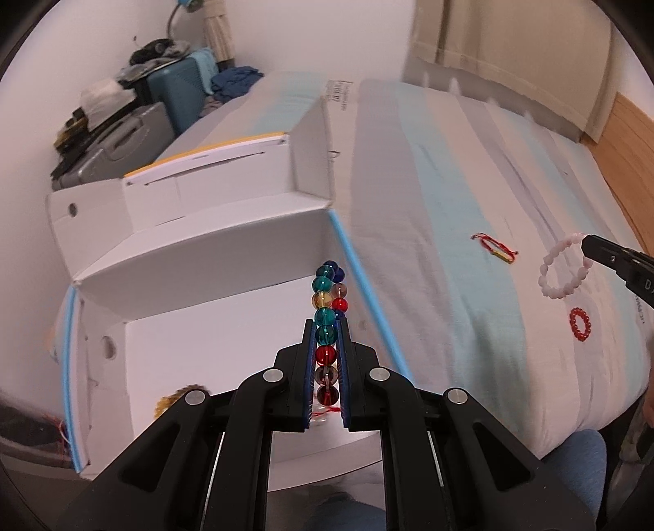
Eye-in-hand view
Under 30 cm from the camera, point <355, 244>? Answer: no
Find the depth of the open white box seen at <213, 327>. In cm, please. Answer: The camera is 30.2 cm from the open white box seen at <213, 327>.
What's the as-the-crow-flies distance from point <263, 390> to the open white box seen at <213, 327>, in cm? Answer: It's about 27.3 cm.
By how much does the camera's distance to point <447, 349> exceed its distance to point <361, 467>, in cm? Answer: Roughly 15.9 cm.
